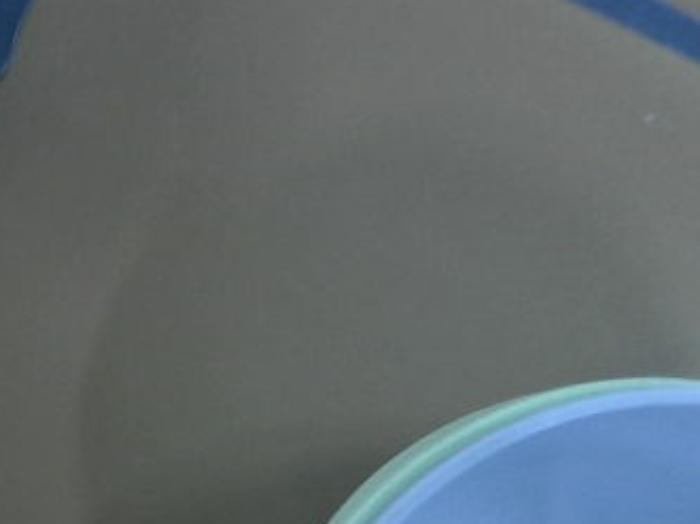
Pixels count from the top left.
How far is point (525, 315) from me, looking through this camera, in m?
~0.248 m.
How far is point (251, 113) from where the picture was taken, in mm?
~237 mm.
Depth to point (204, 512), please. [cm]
~23.2 cm.
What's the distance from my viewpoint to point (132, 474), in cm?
~22.9 cm.
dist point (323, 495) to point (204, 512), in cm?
~2.9 cm.
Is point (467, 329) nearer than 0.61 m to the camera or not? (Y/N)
Y.
